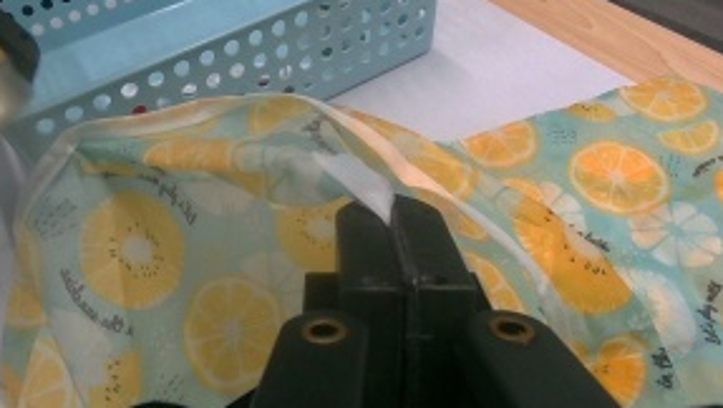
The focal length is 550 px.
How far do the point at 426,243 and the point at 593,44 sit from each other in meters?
0.39

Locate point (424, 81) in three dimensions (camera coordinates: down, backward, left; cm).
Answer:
(-8.4, -37.9, -4.2)

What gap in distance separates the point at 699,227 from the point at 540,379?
265 mm

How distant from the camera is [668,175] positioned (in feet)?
1.00

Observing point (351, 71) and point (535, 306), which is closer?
point (535, 306)

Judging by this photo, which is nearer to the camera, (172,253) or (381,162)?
(381,162)

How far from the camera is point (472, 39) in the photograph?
0.41 m

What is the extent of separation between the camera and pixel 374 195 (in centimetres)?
12.3

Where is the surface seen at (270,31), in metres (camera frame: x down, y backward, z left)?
(-0.096, -0.303, 0.051)

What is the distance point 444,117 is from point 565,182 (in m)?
0.09

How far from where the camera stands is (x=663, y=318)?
0.832 feet

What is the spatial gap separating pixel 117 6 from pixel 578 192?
0.38m

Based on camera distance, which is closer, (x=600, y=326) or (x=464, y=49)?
(x=600, y=326)

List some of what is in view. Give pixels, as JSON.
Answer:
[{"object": "basket", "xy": [217, 28]}]

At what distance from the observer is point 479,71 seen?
1.254 feet

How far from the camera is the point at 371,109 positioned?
0.36 metres

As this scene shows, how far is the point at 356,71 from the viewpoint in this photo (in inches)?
14.40

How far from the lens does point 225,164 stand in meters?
0.15
